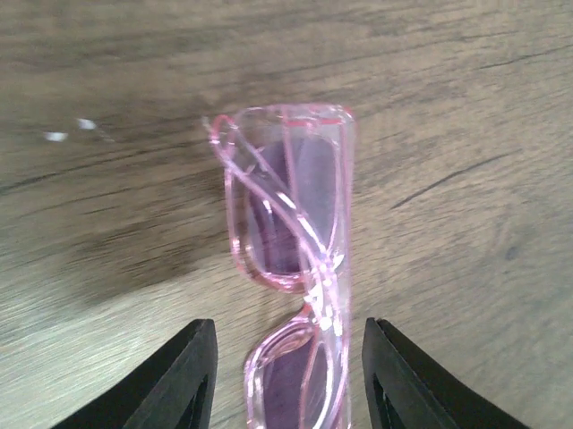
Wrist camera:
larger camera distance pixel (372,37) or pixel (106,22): pixel (372,37)
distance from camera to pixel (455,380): 6.2 centimetres
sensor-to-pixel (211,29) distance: 10.1 centimetres
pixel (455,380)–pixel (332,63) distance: 10.1 centimetres
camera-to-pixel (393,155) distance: 13.9 centimetres
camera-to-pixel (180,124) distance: 10.4 centimetres
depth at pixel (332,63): 11.9 centimetres
